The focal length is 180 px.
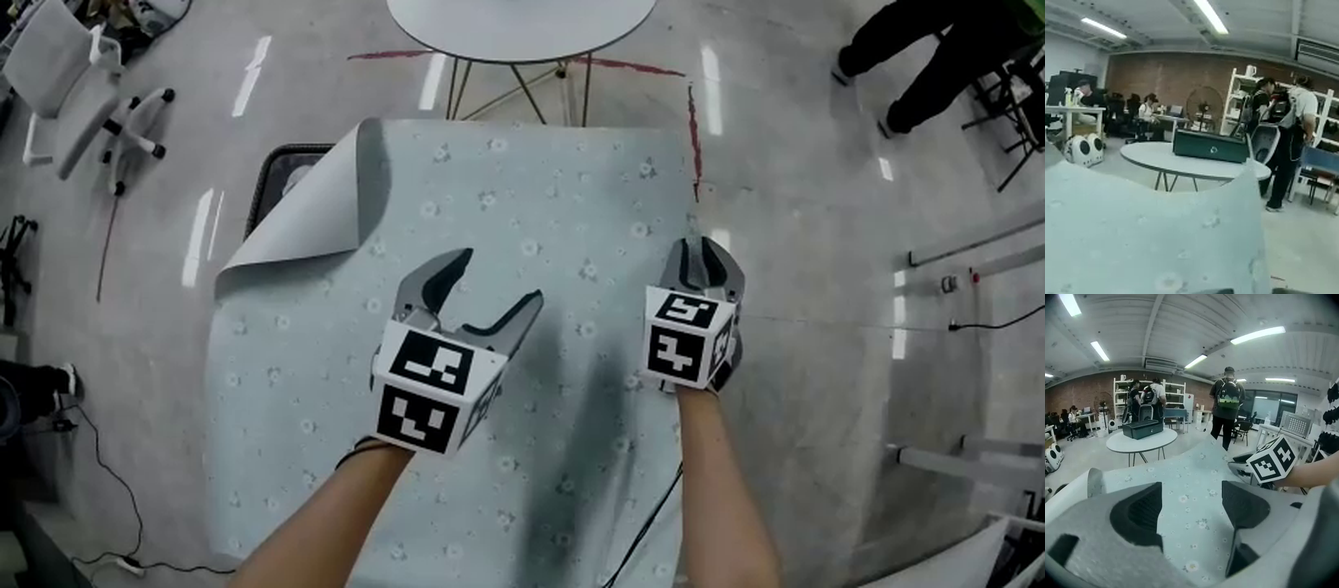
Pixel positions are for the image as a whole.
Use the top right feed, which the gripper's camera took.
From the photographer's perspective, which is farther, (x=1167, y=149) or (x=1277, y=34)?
(x=1277, y=34)

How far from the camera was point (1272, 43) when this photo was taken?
3770mm

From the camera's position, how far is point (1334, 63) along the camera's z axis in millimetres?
2883

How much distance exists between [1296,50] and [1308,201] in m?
3.141

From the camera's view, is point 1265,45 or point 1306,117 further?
point 1265,45

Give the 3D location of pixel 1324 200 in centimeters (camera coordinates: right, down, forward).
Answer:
(210.7, 78.4, 234.9)

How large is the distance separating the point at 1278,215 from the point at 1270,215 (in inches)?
4.52

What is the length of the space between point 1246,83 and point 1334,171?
2.852m

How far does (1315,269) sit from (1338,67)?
3.844 meters

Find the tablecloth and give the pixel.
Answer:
(1241, 255)

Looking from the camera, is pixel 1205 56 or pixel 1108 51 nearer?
pixel 1205 56

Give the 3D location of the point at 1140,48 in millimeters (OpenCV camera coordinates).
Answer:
(-1564, -2875, 5512)

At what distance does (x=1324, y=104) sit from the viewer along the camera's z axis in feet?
9.848

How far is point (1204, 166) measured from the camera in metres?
0.487

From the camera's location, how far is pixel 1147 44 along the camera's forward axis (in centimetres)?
541.3

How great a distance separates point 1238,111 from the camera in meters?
3.960

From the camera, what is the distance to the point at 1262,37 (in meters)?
3.691

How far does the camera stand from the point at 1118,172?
8.255 feet
